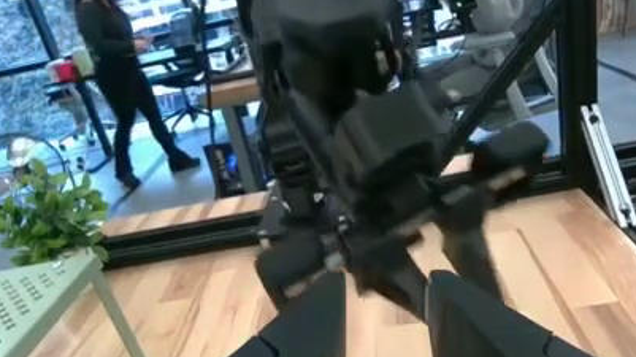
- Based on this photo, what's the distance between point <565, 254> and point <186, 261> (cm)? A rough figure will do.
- 51 cm
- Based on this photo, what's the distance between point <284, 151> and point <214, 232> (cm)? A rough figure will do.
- 45 cm
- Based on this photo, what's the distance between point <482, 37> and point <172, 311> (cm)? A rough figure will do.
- 187 cm
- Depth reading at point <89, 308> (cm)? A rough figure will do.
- 69 cm
